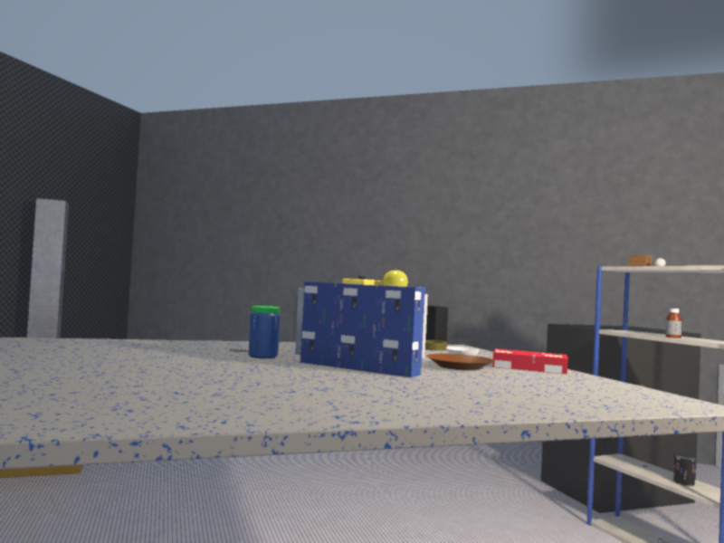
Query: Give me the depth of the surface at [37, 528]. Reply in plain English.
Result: I'd say 7.1 feet.
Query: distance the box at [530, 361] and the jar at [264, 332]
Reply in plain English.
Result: About 2.2 feet, straight-line.
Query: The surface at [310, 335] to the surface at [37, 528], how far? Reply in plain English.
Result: Best guess: 5.4 feet.
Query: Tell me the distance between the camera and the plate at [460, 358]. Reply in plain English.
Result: 4.8 feet, roughly.
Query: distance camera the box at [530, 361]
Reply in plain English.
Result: Close to 4.6 feet.
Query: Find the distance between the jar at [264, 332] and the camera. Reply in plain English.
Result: It's about 4.5 feet away.
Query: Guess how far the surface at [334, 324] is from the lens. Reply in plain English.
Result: It's about 4.3 feet away.
